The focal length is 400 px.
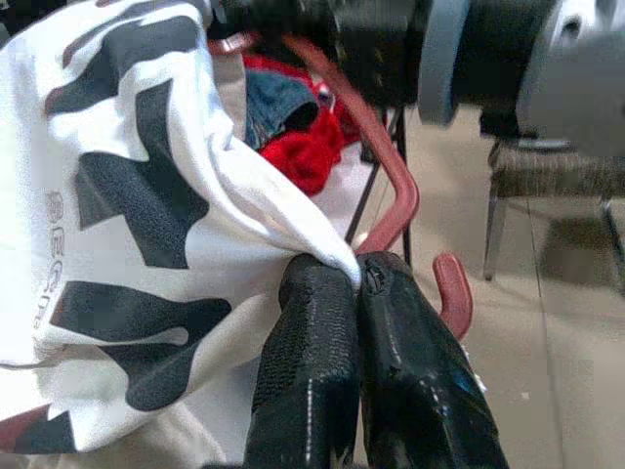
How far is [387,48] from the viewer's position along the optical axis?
0.478 ft

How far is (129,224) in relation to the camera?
4.38 inches

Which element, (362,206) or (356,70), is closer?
(356,70)

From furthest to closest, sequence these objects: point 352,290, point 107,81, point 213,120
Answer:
point 107,81
point 213,120
point 352,290

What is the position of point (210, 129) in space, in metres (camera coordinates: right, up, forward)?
(-0.027, 0.028, 0.104)

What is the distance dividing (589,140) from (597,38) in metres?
0.039

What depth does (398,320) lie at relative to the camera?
0.066 meters

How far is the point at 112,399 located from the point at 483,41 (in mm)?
174

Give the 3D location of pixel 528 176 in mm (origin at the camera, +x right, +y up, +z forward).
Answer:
(514, 139, 939)

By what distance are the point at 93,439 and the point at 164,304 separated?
0.199 ft

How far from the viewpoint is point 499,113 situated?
0.158 m

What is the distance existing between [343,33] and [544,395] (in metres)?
0.995

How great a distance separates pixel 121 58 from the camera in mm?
132

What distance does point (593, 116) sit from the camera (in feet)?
0.441

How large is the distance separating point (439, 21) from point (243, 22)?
0.294 ft

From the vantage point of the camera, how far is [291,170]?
41.5 cm

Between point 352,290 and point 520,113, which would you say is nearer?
point 352,290

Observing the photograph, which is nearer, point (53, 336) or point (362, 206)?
point (53, 336)

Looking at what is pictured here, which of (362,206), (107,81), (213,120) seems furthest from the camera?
(362,206)

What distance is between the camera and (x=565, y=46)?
12.2cm

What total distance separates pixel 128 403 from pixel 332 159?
1.199ft

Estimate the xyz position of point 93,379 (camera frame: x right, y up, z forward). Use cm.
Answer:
(-7.7, -5.1, 13.8)

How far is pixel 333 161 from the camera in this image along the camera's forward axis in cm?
45.5
